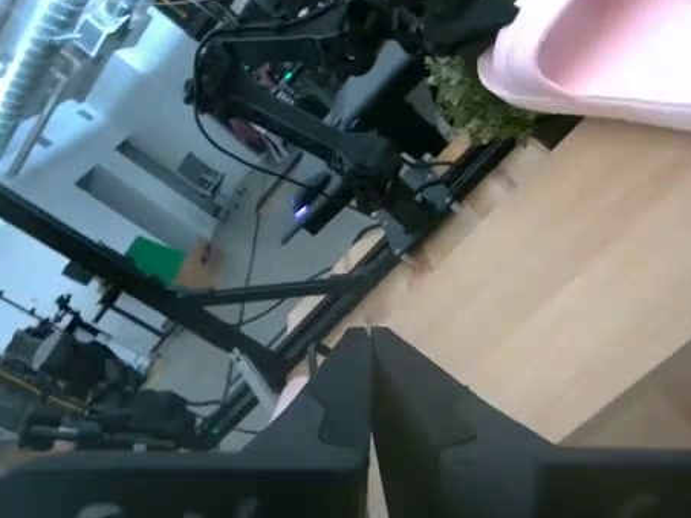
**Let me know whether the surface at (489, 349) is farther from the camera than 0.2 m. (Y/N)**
Y

